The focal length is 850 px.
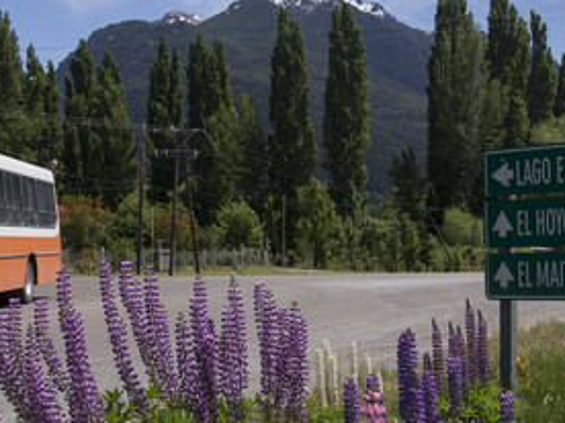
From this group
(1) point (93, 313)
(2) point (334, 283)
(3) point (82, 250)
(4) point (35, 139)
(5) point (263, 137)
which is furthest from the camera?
(5) point (263, 137)

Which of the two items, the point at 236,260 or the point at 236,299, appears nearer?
the point at 236,299

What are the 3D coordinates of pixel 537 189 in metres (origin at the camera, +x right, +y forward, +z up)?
(1.78, 5.84, 0.16)

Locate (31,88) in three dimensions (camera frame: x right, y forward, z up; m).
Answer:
(-17.77, 61.21, 8.71)

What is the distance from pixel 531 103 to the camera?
73.8 meters

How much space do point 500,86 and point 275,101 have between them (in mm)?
18226

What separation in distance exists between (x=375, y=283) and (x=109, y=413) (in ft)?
84.7

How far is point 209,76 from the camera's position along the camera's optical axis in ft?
238

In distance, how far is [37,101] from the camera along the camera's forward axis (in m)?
61.4

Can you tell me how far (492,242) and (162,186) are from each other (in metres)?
64.0

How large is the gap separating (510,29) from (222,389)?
73.1 m

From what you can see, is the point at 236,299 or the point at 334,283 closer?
the point at 236,299

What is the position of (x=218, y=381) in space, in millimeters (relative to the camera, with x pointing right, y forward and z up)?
(-244, 3240, -650)

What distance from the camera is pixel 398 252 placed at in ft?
196

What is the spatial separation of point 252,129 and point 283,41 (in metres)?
8.42

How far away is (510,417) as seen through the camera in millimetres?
3208

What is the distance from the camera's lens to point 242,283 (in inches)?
1269

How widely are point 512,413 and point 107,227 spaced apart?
51.2 meters

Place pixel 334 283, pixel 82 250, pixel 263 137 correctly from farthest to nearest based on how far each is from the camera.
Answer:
1. pixel 263 137
2. pixel 82 250
3. pixel 334 283

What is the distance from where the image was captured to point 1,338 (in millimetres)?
3459

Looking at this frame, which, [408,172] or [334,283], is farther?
[408,172]

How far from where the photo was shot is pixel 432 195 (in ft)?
224

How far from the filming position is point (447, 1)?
71.1 metres
